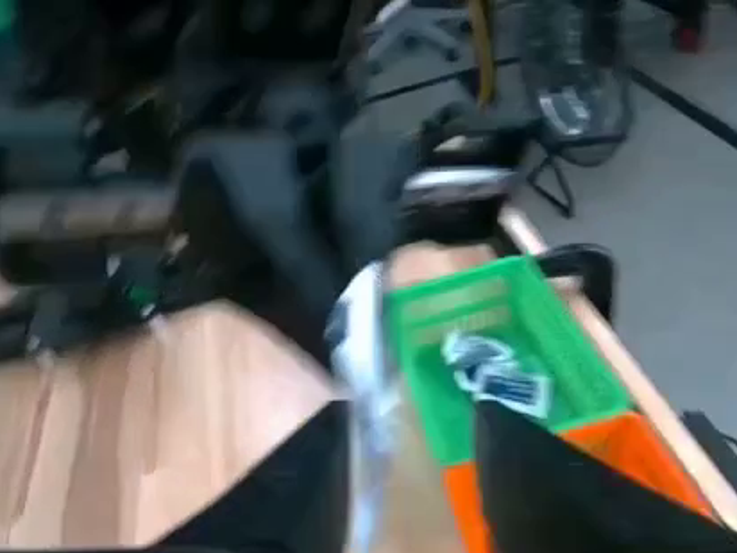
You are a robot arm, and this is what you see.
With respect to the fingers, the green basket seen at (494, 301) is located on the right.
The fingertips would come level with the green basket seen at (494, 301) after a forward move of thirty-two centimetres.
